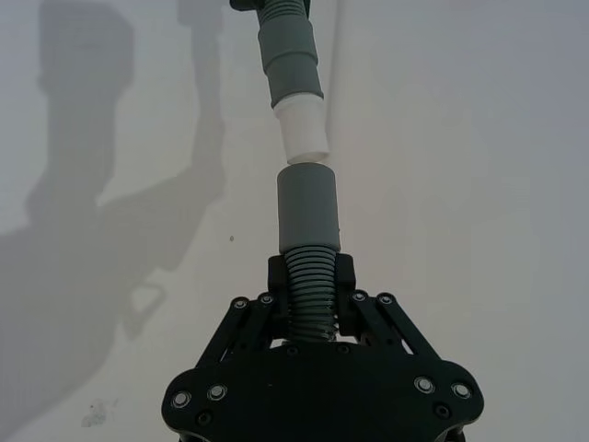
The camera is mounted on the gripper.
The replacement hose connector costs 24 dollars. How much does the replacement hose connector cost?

24 dollars

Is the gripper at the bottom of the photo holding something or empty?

The gripper is holding something between its jaws.

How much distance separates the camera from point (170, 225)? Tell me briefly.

The distance from the camera to point (170, 225) is 28.2 cm.

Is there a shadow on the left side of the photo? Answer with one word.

Yes

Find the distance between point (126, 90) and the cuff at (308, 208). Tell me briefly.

Point (126, 90) and the cuff at (308, 208) sit about 16.2 cm from each other.

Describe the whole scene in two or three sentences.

A black gripper at the bottom holds a grey ribbed hose with a smooth end piece, pointing up the photo. Just beyond it is a white tubular end attached to another grey hose fitting. The background is a plain pale surface with a broad shadow on the left.

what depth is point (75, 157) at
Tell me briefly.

Point (75, 157) lies at roughly 22.9 cm from the camera.

